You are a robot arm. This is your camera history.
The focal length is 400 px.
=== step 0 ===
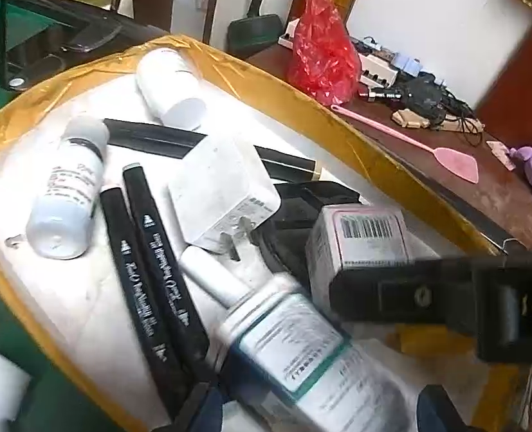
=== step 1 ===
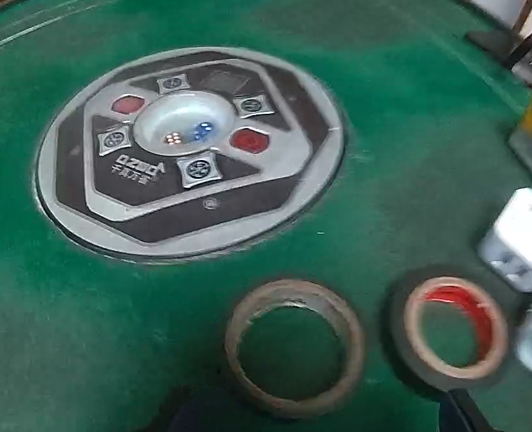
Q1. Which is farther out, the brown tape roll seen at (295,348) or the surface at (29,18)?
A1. The surface at (29,18), it's more distant.

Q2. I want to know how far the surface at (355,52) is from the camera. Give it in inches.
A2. It's about 11.9 inches away.

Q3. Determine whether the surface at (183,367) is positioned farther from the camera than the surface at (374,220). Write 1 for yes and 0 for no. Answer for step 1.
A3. 0

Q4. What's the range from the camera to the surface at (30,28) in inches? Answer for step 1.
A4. The camera is 13.6 inches from the surface at (30,28).

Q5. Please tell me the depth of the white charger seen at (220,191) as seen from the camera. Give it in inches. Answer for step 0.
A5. The camera is 7.1 inches from the white charger seen at (220,191).

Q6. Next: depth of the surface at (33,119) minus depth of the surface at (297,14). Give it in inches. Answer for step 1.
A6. I'd say -4.0 inches.

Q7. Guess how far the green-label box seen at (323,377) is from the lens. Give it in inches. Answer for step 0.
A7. Close to 4.7 inches.

